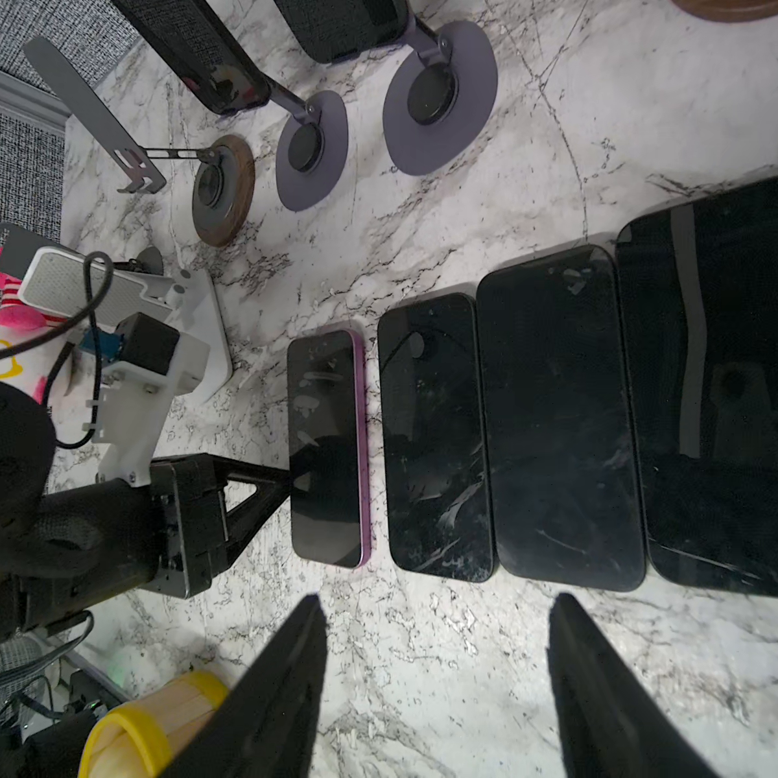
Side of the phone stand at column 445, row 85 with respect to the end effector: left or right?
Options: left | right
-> right
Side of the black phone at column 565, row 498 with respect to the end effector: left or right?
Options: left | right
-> right
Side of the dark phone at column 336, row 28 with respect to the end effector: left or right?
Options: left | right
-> left
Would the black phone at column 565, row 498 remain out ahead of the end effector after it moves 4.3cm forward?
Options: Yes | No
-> Yes
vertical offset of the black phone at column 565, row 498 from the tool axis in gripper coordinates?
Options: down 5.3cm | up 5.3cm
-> down 5.3cm
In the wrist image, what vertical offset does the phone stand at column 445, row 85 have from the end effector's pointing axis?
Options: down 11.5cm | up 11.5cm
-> up 11.5cm
